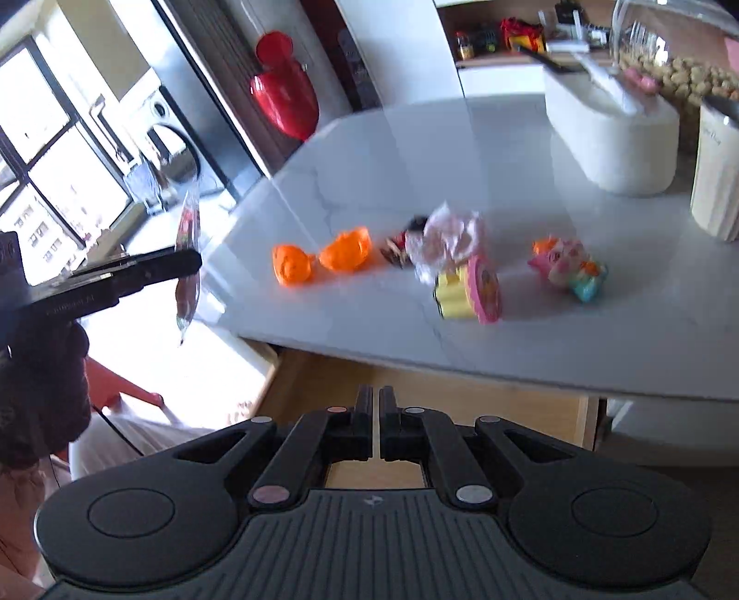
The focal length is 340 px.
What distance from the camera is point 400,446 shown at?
0.09m

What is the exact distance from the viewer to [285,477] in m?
0.06

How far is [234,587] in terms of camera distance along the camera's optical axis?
3.3 centimetres

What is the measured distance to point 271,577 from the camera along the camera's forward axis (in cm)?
3.6

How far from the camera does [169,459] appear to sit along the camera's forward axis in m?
0.06

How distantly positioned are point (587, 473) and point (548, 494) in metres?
0.01

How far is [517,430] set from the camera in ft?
0.27

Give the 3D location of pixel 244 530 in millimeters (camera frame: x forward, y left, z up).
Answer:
(45, 22, -35)

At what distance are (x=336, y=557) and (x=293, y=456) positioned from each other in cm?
3.0

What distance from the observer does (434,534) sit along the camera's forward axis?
0.05 metres

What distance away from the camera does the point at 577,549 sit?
0.04m

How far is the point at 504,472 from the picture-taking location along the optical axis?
6.6 centimetres

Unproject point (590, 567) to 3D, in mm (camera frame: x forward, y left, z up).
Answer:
(33, -33, -38)

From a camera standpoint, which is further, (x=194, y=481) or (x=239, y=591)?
(x=194, y=481)

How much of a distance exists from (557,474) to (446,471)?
0.94 inches

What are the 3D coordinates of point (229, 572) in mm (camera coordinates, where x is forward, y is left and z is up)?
(36, 21, -37)

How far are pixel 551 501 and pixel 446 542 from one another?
0.073 feet

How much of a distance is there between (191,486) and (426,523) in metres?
0.04
